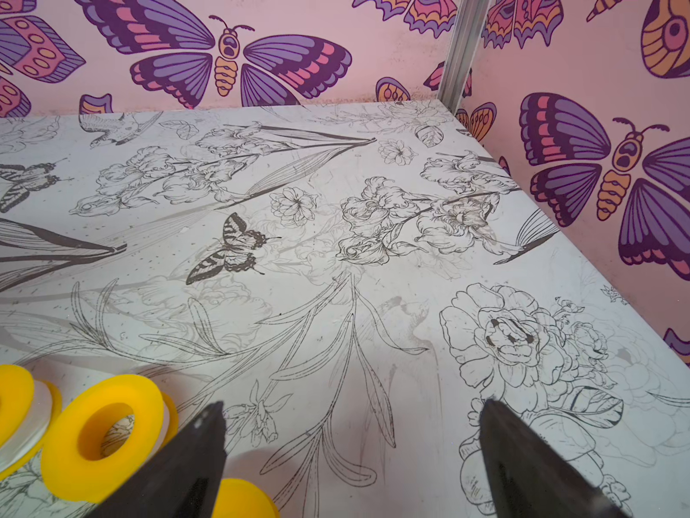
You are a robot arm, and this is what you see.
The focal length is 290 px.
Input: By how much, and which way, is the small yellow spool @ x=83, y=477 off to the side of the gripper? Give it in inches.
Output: Should be 5.5 inches left.
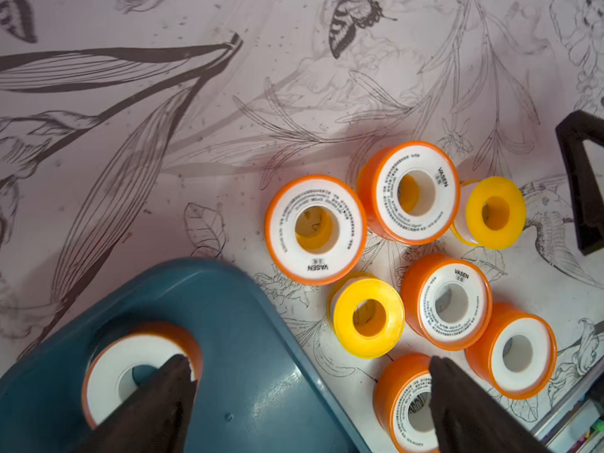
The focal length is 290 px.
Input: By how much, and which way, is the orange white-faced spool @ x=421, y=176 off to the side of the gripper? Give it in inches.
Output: Should be 3.2 inches right.
